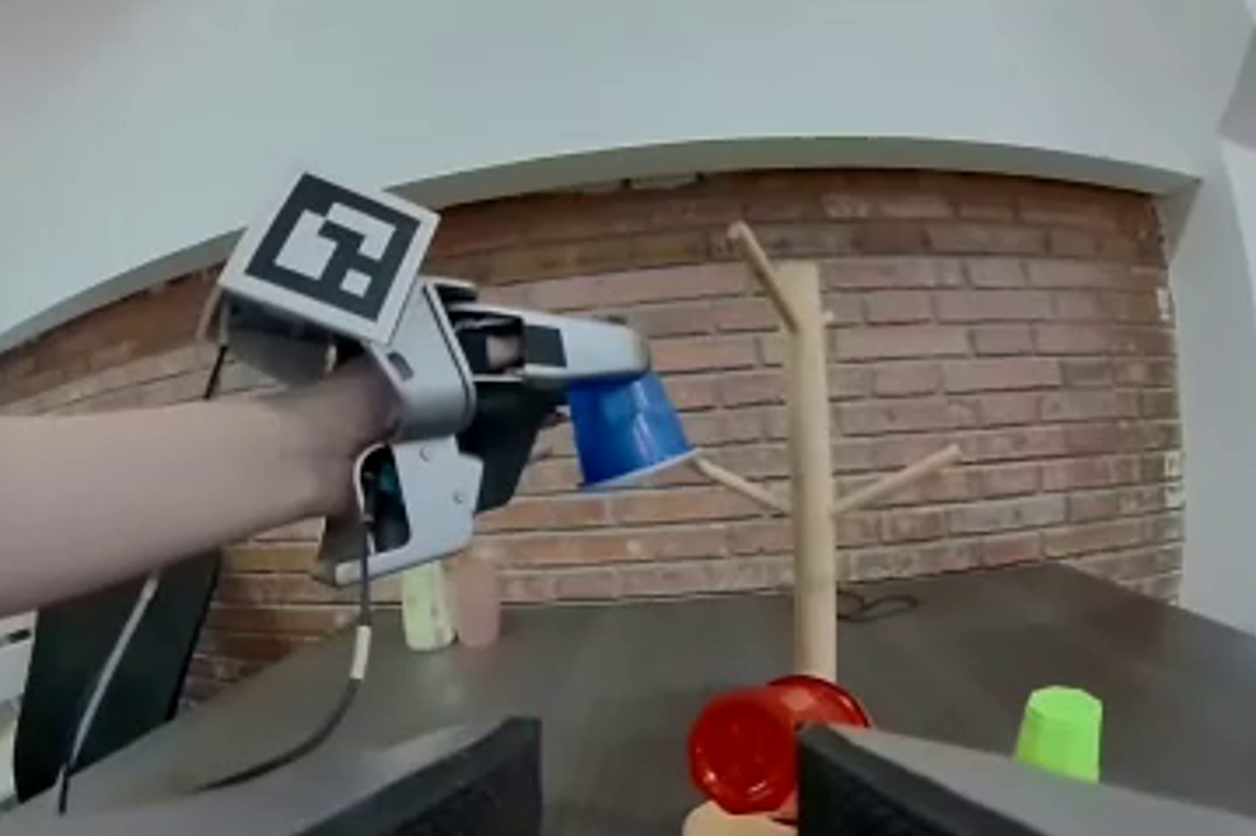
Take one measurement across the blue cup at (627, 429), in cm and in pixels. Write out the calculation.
Physical size ≈ 5.9 cm
Opposite edges: (574, 439), (681, 419)
Apparent size = √((681 - 574)² + (439 - 419)²) = 109 px
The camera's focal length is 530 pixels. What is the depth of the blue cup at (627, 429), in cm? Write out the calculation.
Distance from the camera = focal length × physical size / apparent size = 530 × 5.9 / 109 = 28.7 cm
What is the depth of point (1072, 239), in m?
0.774
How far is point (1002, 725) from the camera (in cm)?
37.7
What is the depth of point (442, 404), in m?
0.189
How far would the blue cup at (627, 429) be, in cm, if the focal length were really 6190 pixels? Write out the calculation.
Distance from the camera = focal length × physical size / apparent size = 6190 × 5.9 / 109 = 335.1 cm
